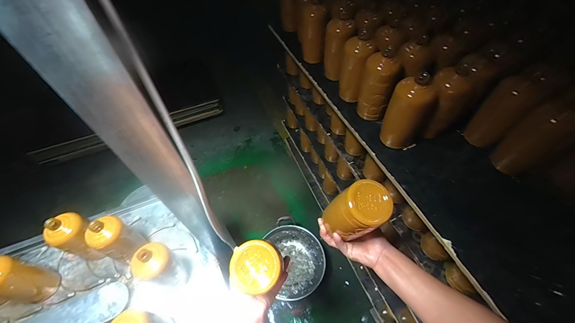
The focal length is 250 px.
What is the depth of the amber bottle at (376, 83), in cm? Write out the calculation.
Edge pixels: (393, 46), (361, 117)
Real span: about 20.3 cm
Span in the image = sqrt((393 - 361)^2 + (117 - 46)^2) = 78 px
Depth = focal length * real span / span in the image = 250 * 20.3 / 78 = 65.1 cm
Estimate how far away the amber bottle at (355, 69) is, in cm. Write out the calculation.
Edge pixels: (367, 30), (341, 98)
Real span: about 20.2 cm
Span in the image = sqrt((367 - 341)^2 + (98 - 30)^2) = 73 px
Depth = focal length * real span / span in the image = 250 * 20.2 / 73 = 69.2 cm
